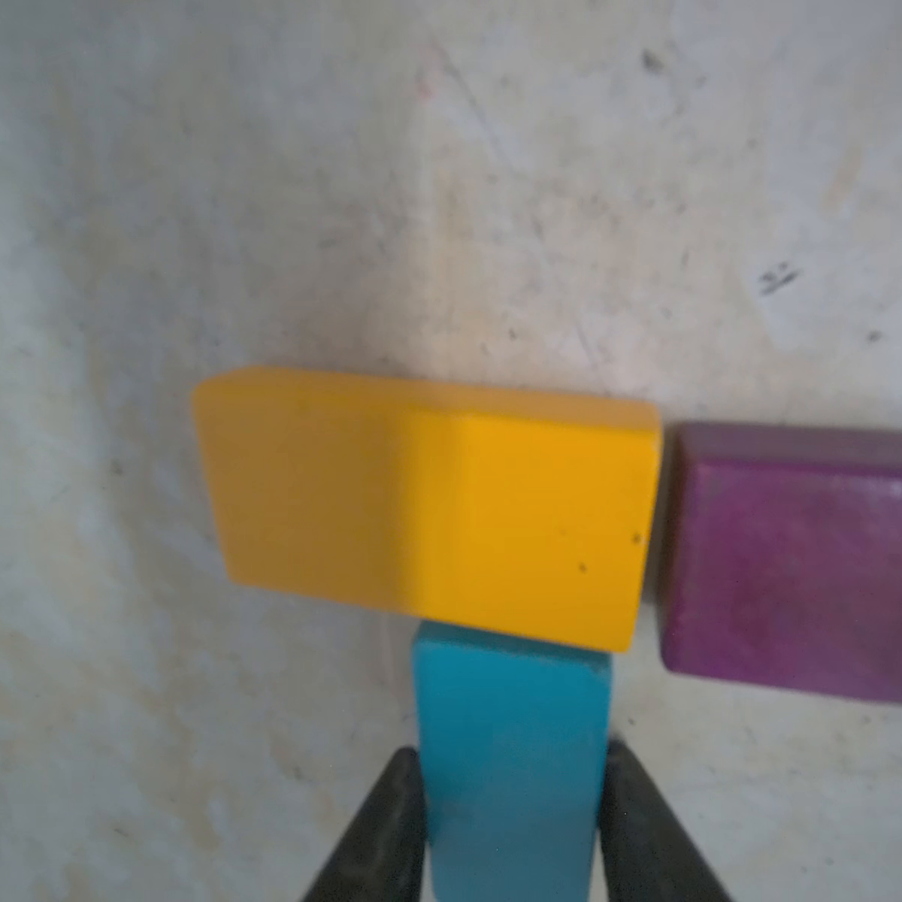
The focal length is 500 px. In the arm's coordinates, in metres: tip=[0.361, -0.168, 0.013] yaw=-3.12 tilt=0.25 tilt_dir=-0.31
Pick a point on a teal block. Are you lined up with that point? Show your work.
Teal block: pixel (513, 700)
Spot straight below the gripper: (495, 758)
Error right in the picture ≈ 0.006 m
Error up in the picture ≈ 0.028 m
Picture right, in the arm's axes = (cos(yaw), sin(yaw)) = (cos(-3.12), sin(-3.12)) = (-1.000, -0.022)
Picture up, in the arm's axes = (-sin(yaw), cos(yaw)) = (0.022, -1.000)
Move = error right × picture right + error up × picture up = 0.006 × (-1.000, -0.022) + 0.028 × (0.022, -1.000) = (-0.005, -0.028) m
Target = tip + move = (0.361, -0.168) + (-0.005, -0.028) = (0.356, -0.196) m
Length of the move = √((-0.005)² + (-0.028)²) = 0.028 m
Lined up (within 0.02 m)? 0.028 ≥ 0.02, so no
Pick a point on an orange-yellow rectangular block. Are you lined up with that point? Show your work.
Orange-yellow rectangular block: pixel (443, 502)
Spot straight below the gripper: (495, 758)
Error right in the picture ≈ -0.002 m
Error up in the picture ≈ 0.057 m
Picture right, in the arm's axes = (cos(yaw), sin(yaw)) = (cos(-3.12), sin(-3.12)) = (-1.000, -0.022)
Picture up, in the arm's axes = (-sin(yaw), cos(yaw)) = (0.022, -1.000)
Move = error right × picture right + error up × picture up = -0.002 × (-1.000, -0.022) + 0.057 × (0.022, -1.000) = (0.003, -0.057) m
Target = tip + move = (0.361, -0.168) + (0.003, -0.057) = (0.364, -0.225) m
Length of the move = √(0.003² + (-0.057)²) = 0.057 m
Lined up (within 0.02 m)? 0.057 ≥ 0.02, so no
